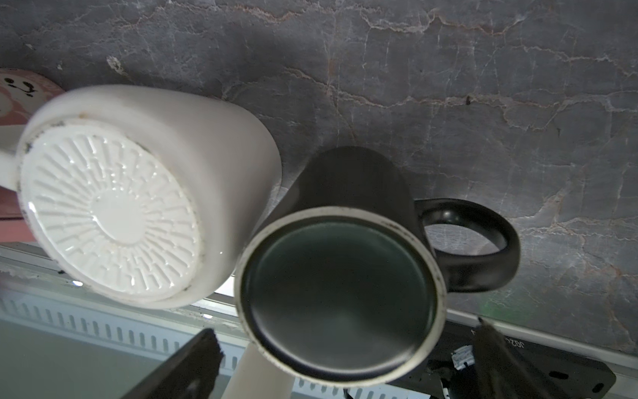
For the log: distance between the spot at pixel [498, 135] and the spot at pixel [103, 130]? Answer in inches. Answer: 7.7 inches
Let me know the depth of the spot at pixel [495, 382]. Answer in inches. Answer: 3.0 inches
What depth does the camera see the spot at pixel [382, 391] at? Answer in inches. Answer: 9.5 inches
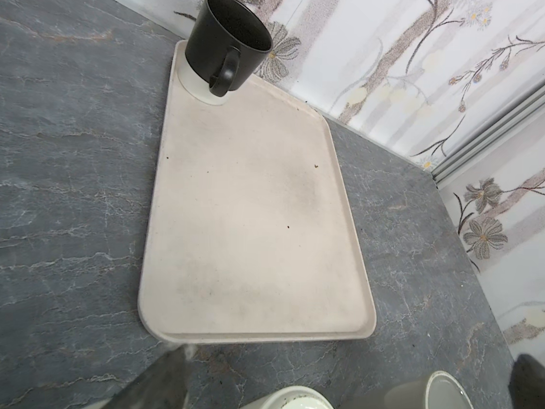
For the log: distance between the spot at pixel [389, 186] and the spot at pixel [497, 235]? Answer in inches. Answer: 13.5 inches
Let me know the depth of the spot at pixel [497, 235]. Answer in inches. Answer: 27.9 inches
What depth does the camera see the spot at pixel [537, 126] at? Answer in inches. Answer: 26.2 inches
